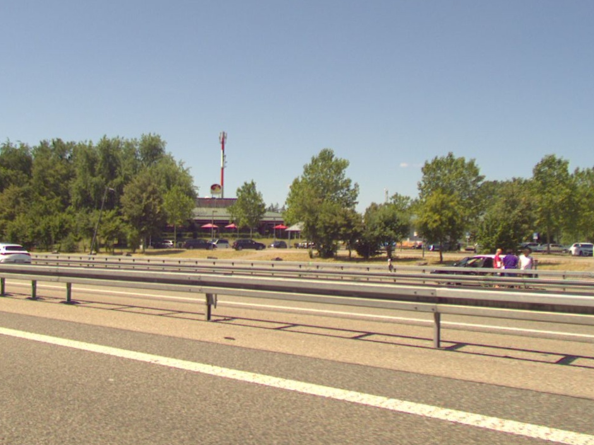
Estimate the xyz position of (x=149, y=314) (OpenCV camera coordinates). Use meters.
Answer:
(-2.85, 1.72, 11.84)

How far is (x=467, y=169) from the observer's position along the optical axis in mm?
70256

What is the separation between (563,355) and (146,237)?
2213 inches

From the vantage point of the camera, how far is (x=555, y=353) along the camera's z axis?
8520mm

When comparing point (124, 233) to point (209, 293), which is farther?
point (124, 233)

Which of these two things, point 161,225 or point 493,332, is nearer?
point 493,332

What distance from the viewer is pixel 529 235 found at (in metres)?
42.3

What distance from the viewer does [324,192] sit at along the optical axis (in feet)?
258

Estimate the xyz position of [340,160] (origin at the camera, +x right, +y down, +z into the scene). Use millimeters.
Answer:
(5250, -7519, 80318)

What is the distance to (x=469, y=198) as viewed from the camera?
71.8m

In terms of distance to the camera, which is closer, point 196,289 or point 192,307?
point 196,289

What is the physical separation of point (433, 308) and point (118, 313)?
630 centimetres

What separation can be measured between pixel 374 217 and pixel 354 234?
76.2 inches

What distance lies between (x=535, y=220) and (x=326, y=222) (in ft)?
45.8

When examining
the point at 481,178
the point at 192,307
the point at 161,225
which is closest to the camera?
the point at 192,307

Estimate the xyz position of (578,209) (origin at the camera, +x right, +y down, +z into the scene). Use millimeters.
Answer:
(27101, -1204, 66058)

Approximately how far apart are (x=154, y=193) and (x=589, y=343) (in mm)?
56754

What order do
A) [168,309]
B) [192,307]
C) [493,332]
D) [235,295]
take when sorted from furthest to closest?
[192,307]
[168,309]
[493,332]
[235,295]

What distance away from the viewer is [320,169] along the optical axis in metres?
79.0

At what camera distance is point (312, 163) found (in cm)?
7931

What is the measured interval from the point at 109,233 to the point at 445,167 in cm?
3654

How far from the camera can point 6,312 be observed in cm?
1143

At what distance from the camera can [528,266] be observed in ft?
93.1
